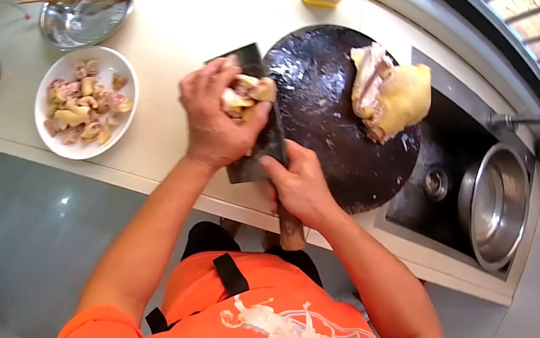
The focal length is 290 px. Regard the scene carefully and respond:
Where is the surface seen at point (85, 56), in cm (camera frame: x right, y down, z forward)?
(-34.6, -24.3, 47.0)

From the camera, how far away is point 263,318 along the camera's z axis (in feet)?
0.918

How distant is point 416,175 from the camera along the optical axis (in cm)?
83.9

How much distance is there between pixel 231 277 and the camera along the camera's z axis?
413 mm

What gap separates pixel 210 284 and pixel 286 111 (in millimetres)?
319

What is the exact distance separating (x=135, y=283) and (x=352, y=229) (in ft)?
0.943

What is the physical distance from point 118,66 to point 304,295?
52.3 centimetres

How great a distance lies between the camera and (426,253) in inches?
24.74

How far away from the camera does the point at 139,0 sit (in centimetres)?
52.4

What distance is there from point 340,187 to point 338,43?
0.277 meters

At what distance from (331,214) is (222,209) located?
0.769 ft

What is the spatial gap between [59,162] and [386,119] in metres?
0.633

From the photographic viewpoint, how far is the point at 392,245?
61.0 cm

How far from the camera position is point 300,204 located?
37.8 cm

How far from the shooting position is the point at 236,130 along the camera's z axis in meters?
0.386

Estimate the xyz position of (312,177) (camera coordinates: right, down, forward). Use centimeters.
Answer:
(5.5, 1.0, 38.1)

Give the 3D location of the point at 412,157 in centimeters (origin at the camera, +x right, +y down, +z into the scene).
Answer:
(29.9, -3.3, 56.2)

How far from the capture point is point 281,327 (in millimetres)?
282
